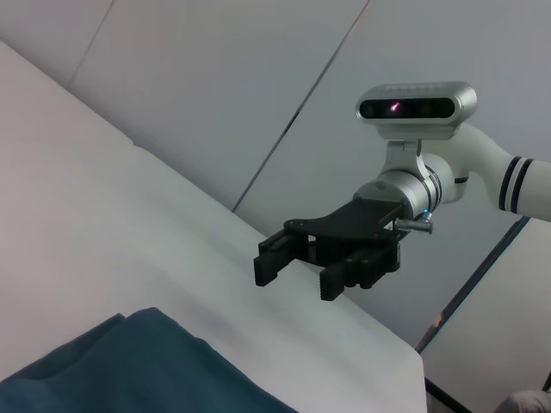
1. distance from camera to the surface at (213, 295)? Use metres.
Maybe 0.580 m.
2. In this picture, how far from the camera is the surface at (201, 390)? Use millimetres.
The surface at (201, 390) sits about 377 mm away.
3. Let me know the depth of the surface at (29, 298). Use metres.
Close to 0.396 m.
